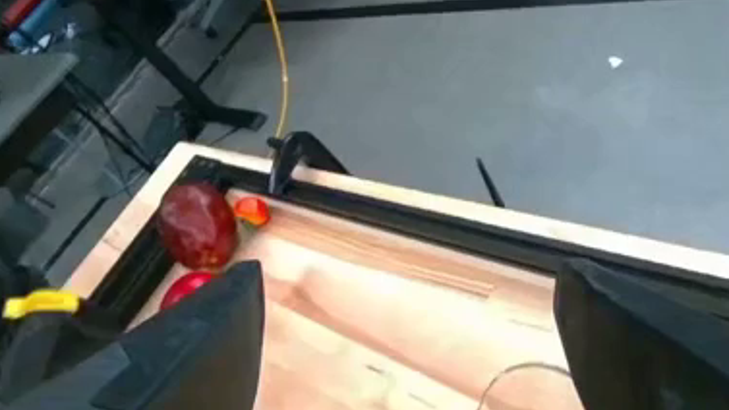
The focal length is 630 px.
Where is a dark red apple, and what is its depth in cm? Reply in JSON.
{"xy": [198, 215], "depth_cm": 61.4}
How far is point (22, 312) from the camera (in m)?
0.374
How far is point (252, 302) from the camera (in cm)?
9.4
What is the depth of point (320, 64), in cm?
264.4
